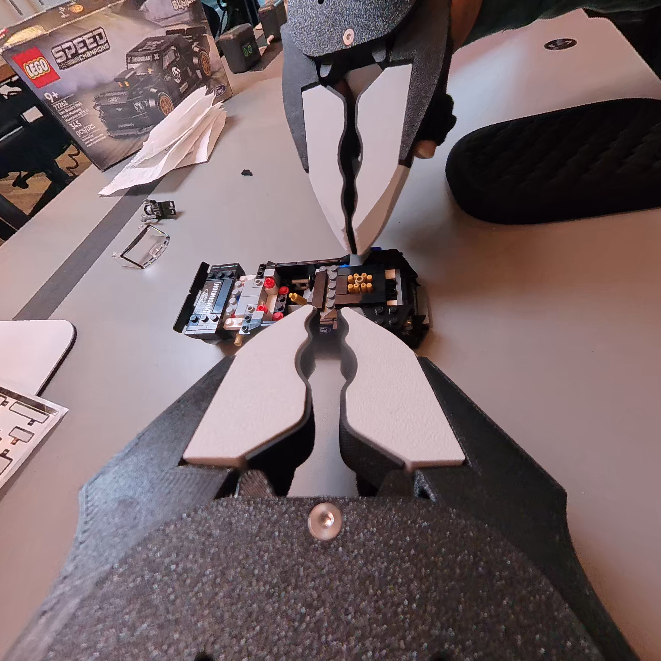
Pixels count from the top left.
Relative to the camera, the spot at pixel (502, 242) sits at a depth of 21 cm.
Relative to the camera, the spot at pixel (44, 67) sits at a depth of 34 cm.
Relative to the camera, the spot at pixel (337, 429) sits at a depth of 16 cm.
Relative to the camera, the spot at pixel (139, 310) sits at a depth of 25 cm.
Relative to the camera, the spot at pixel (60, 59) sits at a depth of 35 cm.
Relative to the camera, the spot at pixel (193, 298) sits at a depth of 21 cm.
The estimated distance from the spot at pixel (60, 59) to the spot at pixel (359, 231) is 48 cm.
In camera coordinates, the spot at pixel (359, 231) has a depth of 17 cm.
